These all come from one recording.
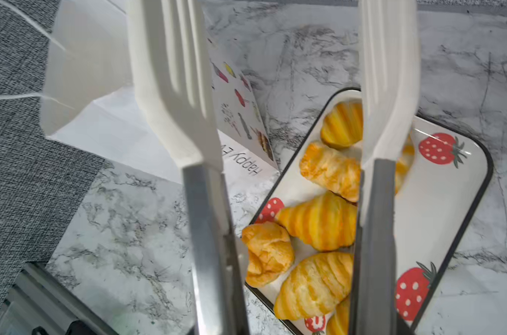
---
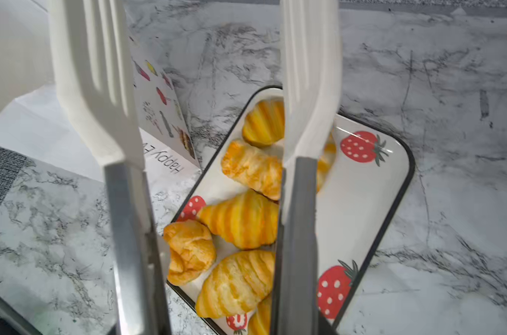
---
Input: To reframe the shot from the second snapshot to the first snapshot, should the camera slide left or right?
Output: left
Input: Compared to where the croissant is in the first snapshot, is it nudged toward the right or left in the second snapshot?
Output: left
